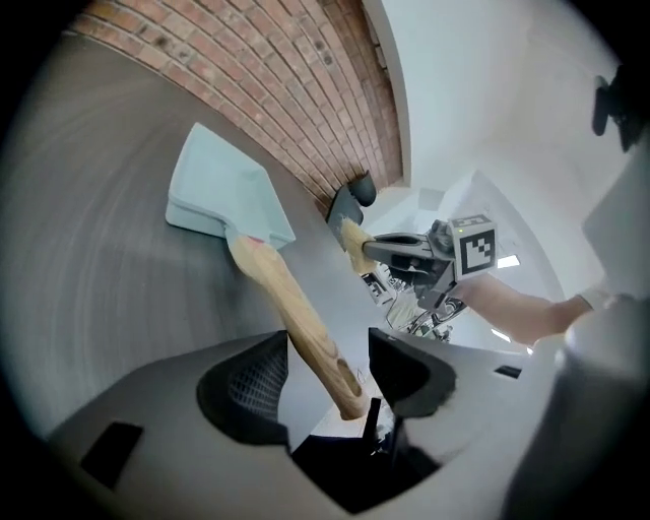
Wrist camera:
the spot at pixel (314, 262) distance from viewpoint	0.33 meters.
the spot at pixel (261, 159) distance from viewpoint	0.44 meters.
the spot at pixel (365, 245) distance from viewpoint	0.23 meters.
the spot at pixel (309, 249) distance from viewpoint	0.35 meters.
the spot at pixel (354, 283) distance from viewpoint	0.50 meters.
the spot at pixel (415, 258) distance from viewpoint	0.20 meters.
